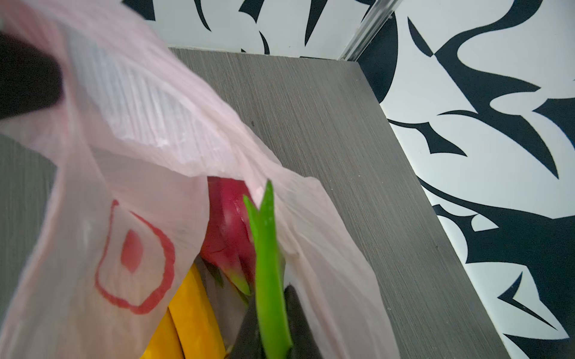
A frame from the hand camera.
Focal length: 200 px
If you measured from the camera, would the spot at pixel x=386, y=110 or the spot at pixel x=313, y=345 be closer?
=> the spot at pixel x=313, y=345
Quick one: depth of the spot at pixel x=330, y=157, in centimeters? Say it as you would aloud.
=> thirty-seven centimetres
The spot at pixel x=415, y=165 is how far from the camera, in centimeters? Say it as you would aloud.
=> forty-seven centimetres
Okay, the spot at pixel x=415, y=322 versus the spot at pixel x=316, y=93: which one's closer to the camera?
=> the spot at pixel x=415, y=322
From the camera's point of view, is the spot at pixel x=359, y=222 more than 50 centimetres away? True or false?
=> false
